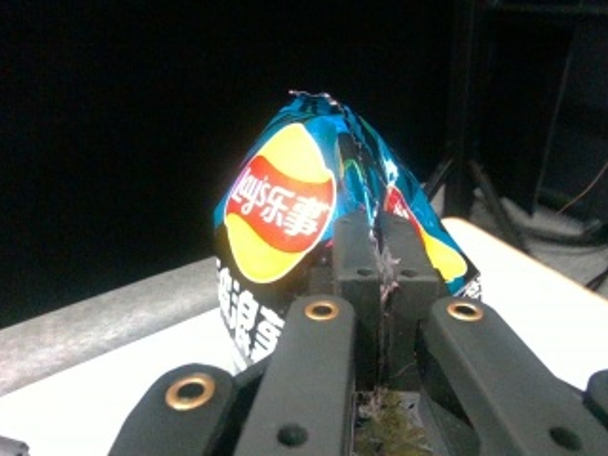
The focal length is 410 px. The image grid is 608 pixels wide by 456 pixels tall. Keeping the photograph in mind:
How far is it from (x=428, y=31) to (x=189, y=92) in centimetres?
74.3

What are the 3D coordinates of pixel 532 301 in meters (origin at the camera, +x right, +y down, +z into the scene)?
(0.239, 0.076, 0.417)

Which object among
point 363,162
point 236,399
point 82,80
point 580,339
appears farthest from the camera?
point 82,80

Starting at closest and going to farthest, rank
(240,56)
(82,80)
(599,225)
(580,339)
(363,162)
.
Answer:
(363,162)
(580,339)
(82,80)
(240,56)
(599,225)

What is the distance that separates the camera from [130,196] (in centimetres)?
111.5

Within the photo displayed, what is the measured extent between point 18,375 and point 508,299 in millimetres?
1144

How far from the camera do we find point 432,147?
1462 millimetres

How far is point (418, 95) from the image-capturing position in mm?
1345

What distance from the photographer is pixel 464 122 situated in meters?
1.337

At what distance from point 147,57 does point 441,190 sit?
1.079m

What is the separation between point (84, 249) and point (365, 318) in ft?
3.967

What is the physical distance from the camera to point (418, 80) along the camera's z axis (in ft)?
4.332

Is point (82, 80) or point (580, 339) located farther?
point (82, 80)

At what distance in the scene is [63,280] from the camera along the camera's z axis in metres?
1.144

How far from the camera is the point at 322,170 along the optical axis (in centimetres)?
13.7

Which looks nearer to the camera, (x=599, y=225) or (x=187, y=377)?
(x=187, y=377)

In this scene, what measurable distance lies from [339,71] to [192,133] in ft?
1.503

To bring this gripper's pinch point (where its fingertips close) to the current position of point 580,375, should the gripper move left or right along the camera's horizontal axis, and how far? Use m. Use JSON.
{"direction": "right", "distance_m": 0.219}

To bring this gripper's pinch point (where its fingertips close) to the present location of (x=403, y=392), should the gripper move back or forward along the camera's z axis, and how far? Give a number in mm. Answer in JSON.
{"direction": "back", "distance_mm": 27}

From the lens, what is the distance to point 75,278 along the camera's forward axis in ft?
3.791

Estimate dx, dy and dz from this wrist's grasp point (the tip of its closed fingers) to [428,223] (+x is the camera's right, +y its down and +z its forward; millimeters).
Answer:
(31, -8, 40)

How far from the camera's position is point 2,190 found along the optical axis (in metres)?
0.990

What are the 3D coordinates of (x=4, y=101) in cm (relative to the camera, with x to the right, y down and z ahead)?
(-63.6, -27.0, 91.3)

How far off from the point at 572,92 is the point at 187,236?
3.943 feet

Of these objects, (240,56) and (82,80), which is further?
(240,56)

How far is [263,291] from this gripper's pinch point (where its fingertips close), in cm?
4.3

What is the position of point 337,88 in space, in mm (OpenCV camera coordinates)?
(101, -417, 1228)
